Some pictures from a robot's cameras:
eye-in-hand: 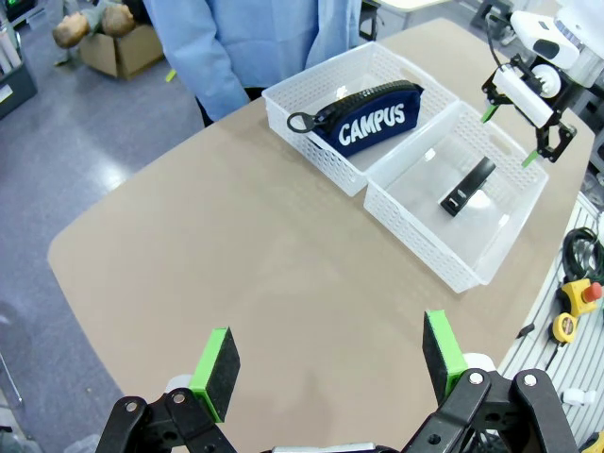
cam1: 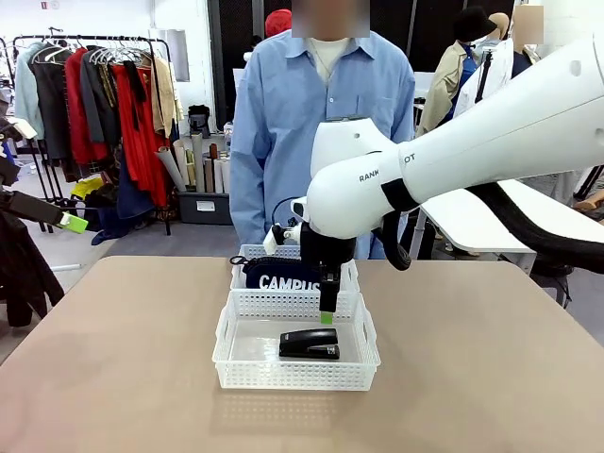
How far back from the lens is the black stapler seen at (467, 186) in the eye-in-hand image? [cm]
50.1
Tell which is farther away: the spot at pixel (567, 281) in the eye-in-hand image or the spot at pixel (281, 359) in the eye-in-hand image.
spot at pixel (567, 281) in the eye-in-hand image
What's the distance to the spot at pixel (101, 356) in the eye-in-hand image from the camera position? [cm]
37.1
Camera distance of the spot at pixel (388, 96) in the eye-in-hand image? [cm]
51.7
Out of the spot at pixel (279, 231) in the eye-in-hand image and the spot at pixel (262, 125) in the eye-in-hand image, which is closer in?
spot at pixel (279, 231) in the eye-in-hand image
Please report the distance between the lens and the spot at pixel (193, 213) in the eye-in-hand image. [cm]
47.8
